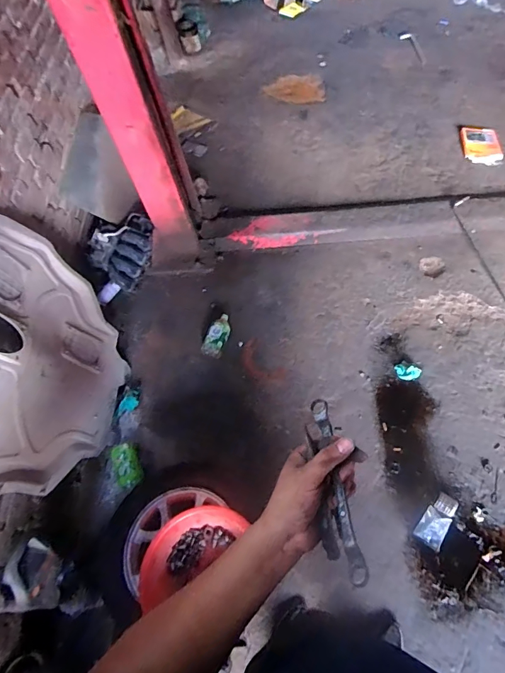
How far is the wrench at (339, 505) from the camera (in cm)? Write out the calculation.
Edges: (312, 403), (357, 587)
Physical size across the line of sight: about 22.4 cm
Size in pixels = sqrt((357 - 312)^2 + (587 - 403)^2) = 189 px
Focal length: about 400 px
Depth = focal length * physical size / size in pixels = 400 * 22.4 / 189 = 47.4 cm
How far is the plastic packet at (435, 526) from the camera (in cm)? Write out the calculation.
Edges: (450, 496), (423, 545)
Physical size across the line of sight: about 20.4 cm
Size in pixels = sqrt((450 - 423)^2 + (545 - 496)^2) = 56 px
Depth = focal length * physical size / size in pixels = 400 * 20.4 / 56 = 145.7 cm
